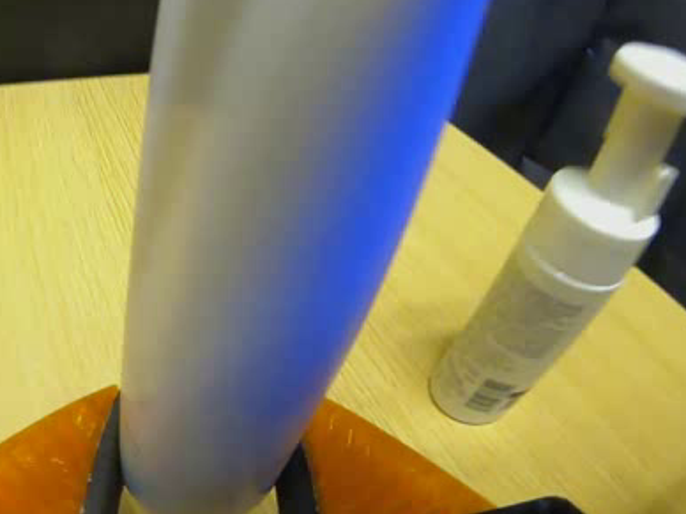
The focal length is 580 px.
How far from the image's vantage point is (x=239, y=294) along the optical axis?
73mm

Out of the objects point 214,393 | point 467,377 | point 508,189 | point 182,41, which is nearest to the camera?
point 182,41

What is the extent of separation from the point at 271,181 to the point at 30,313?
8.13 inches

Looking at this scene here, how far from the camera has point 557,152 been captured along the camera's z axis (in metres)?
0.677

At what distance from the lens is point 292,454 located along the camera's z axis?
12.1 cm

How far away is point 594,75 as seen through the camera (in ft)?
2.007

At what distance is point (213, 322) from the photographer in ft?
0.252

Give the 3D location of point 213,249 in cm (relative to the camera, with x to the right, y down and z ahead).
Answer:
(-1.7, -0.1, 7.1)

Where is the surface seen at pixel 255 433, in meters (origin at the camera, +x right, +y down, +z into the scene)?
(-0.014, 0.036, 0.095)

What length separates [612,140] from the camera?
160 mm

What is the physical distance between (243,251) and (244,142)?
0.016 m

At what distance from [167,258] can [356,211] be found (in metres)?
0.029

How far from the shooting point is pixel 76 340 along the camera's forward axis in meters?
0.220

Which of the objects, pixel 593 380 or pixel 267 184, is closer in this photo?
pixel 267 184

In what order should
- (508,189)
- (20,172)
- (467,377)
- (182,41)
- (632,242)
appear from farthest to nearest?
(508,189) > (20,172) > (467,377) > (632,242) > (182,41)

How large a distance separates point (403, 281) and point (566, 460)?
0.458 feet

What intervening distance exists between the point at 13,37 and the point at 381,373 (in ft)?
1.162

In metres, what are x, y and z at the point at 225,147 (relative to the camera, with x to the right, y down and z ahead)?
(-0.014, -0.014, 0.063)

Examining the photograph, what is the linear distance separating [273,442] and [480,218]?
29.3 centimetres

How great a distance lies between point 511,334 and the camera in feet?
0.681

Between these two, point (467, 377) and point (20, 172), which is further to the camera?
point (20, 172)

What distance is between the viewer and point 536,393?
0.263 metres

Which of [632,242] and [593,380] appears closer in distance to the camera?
[632,242]
